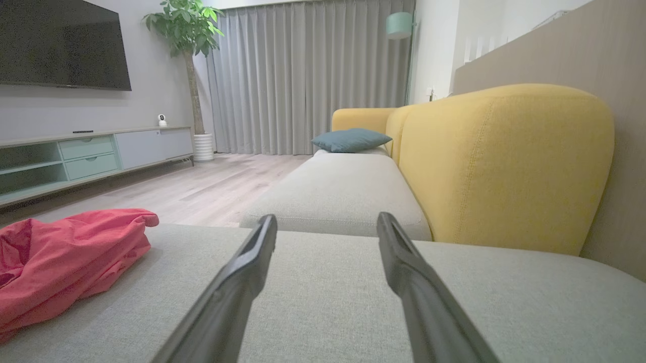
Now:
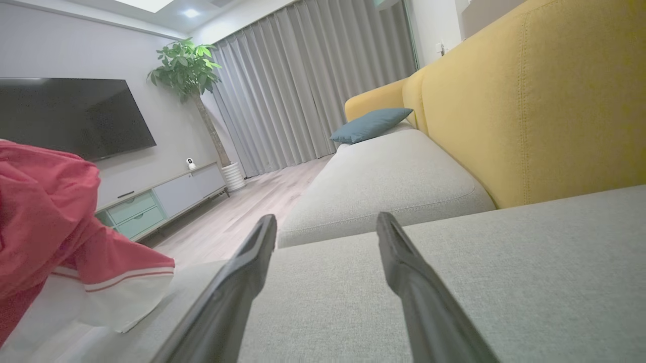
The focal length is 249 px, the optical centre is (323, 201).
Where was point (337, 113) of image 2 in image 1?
[324, 118]
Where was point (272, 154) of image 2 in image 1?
[249, 137]
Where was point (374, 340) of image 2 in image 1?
[314, 310]
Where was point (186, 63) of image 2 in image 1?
[189, 19]
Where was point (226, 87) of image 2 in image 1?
[222, 56]
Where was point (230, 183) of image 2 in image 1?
[198, 152]
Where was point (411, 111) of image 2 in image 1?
[390, 139]
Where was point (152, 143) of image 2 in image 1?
[127, 87]
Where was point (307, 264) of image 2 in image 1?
hidden
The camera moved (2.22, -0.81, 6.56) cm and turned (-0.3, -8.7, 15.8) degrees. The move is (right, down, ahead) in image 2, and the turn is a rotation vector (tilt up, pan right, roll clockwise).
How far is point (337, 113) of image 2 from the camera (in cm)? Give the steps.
In image 1: (324, 118)
Lens distortion: small
Without the rotation = (324, 118) rotated by (0.3, 8.7, -15.8) degrees = (339, 114)
Disparity in x = 339 - 337 = 2 px, too small to triangulate
Estimated depth ≈ 362.1 cm
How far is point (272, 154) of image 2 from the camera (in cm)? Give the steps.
In image 1: (249, 137)
Lens distortion: small
Without the rotation = (249, 137) rotated by (0.3, 8.7, -15.8) degrees = (274, 155)
Disparity in x = 274 - 272 = 2 px, too small to triangulate
Estimated depth ≈ 406.6 cm
